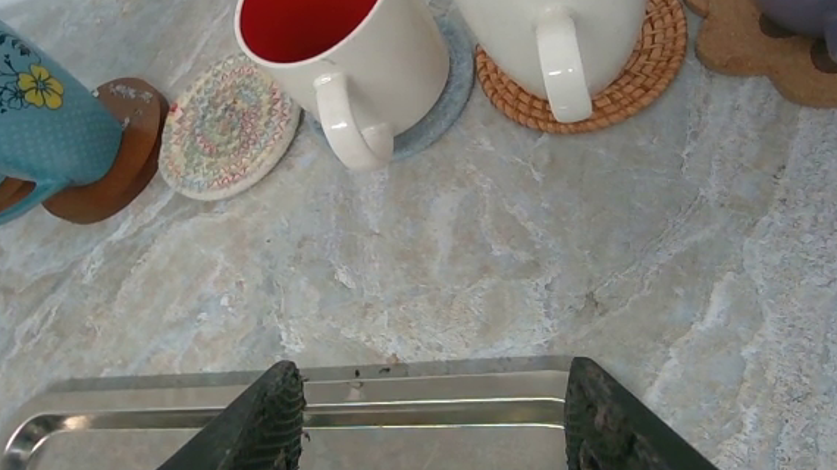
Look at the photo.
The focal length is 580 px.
If I want the fingers aimed exactly at the round woven coaster at 658,55, how do I shift them without going forward? Answer in a sentence.
Answer:
The move is 110 mm to the right and 7 mm up.
Shift needed to aim at the red-lined cup at 335,19, excluding any forward motion? Tell me briefly.
Answer:
Roughly 52 mm to the left and 14 mm up.
The gripper tips — how far from the blue flowered cup at 22,121? Answer in a sentence.
Answer:
The fingertips are 321 mm from the blue flowered cup at 22,121.
How far must the jaws travel forward to reach the level of the red-lined cup at 335,19? Tell me briefly.
Answer:
252 mm more.
How far is the round woven coaster at 658,55 in front of your fingers, counting only the direction they point? Tell me briefly.
Answer:
207 mm in the pointing direction.
